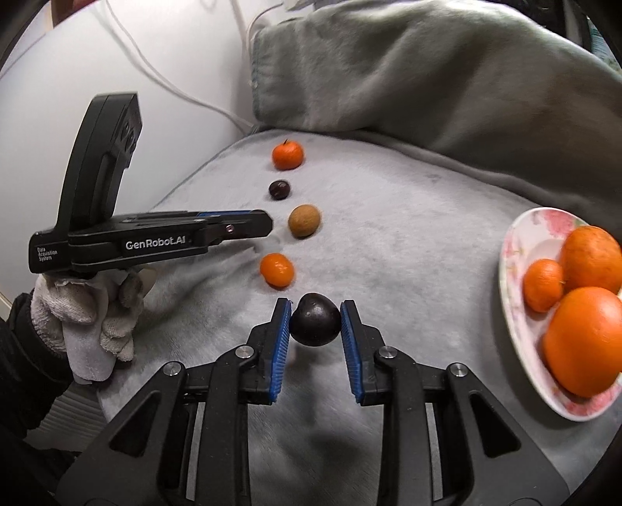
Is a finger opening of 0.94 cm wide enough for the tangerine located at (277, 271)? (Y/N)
N.

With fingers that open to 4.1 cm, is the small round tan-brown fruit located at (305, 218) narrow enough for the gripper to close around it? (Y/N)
Y.

